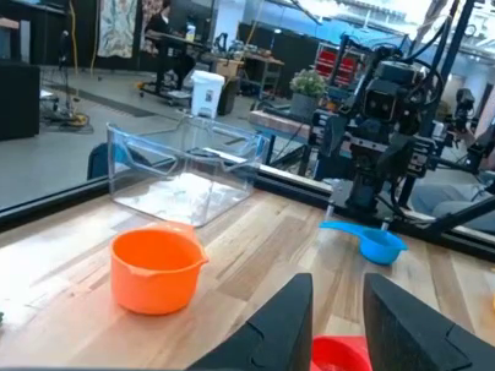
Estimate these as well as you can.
- true width of the orange cup @ 158,255: 7.3 cm.
- the orange cup @ 158,255 z distance from camera: 41.2 cm.
